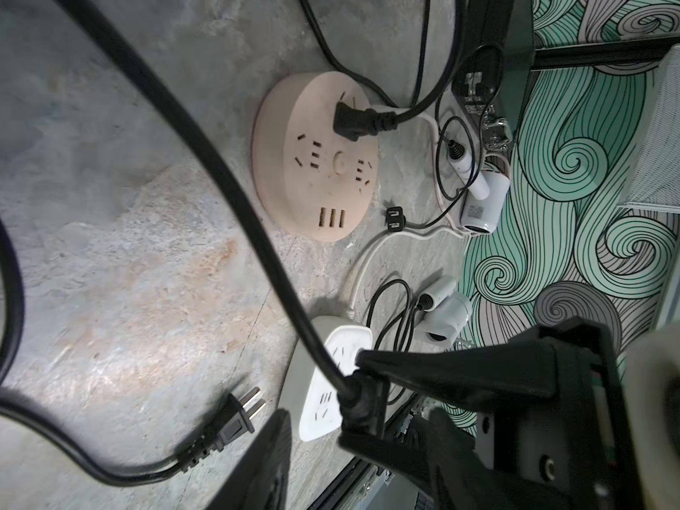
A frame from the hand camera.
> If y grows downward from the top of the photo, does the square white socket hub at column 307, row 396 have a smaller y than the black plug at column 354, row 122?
No
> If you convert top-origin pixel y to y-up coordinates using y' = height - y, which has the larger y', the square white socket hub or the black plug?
The black plug
